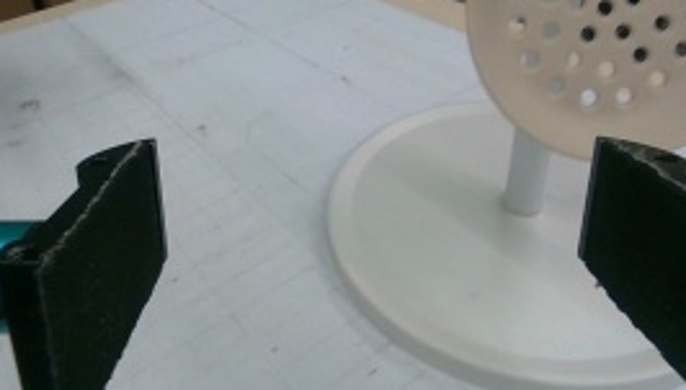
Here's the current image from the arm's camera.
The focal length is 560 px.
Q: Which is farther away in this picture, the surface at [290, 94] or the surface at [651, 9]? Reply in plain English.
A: Between the surface at [651, 9] and the surface at [290, 94], the one that lies farther from the camera is the surface at [290, 94].
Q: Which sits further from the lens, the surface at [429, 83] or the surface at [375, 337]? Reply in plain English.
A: Depth comparison of the surface at [375, 337] and the surface at [429, 83]: the farther is the surface at [429, 83].
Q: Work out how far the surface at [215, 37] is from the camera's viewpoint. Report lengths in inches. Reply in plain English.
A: The surface at [215, 37] is at a depth of 20.2 in.
